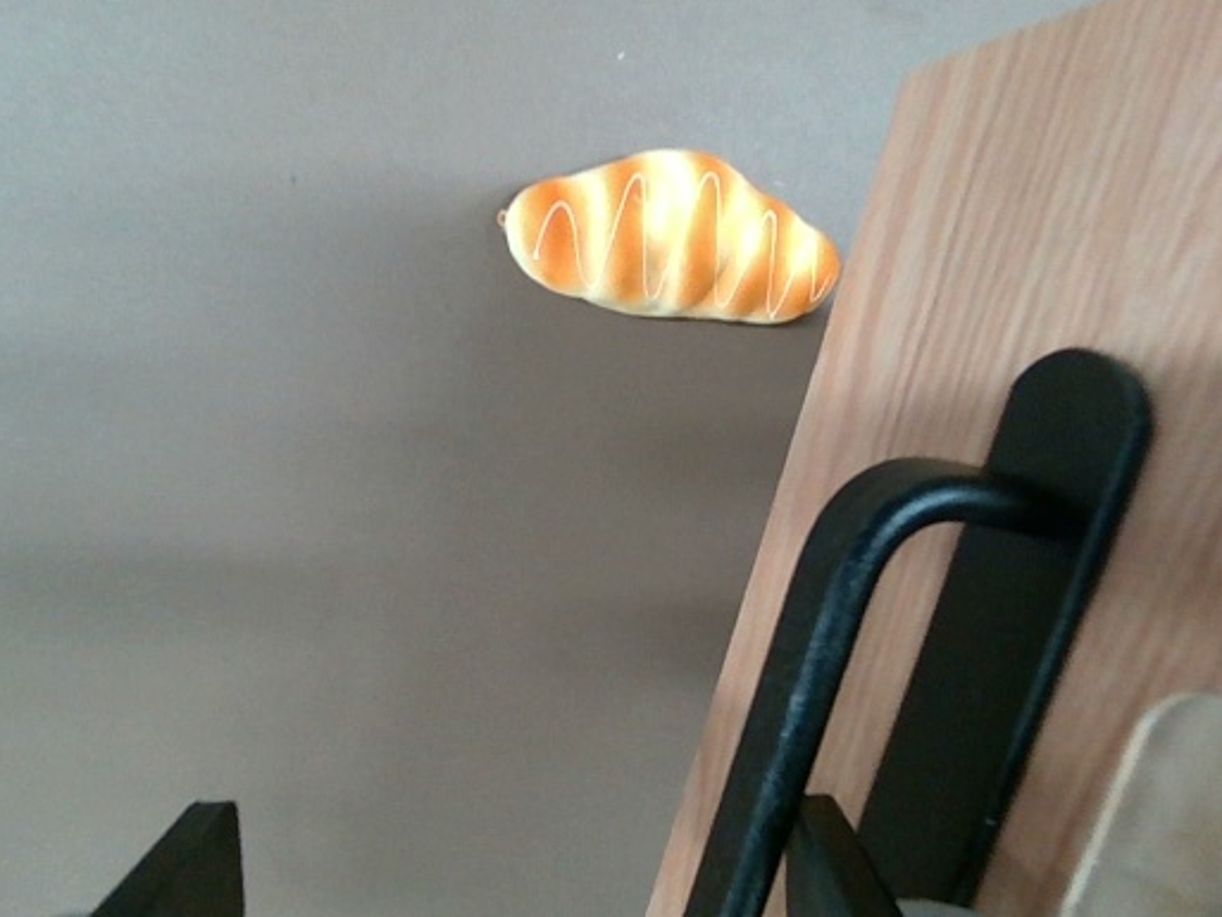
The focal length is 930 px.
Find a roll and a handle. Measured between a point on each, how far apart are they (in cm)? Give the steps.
Roll: pixel (675, 234), depth ≈ 34.0 cm
Handle: pixel (834, 584), depth ≈ 13.1 cm
Offset across the image ≈ 10.4 cm
Depth offset = 34.0 − 13.1 = 20.9 cm
Distance = √(offset across the image² + depth offset²) = √(10.4² + 20.9²) = 23.3 cm
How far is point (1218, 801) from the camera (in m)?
0.112
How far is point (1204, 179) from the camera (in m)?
0.129
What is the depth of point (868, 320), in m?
0.204
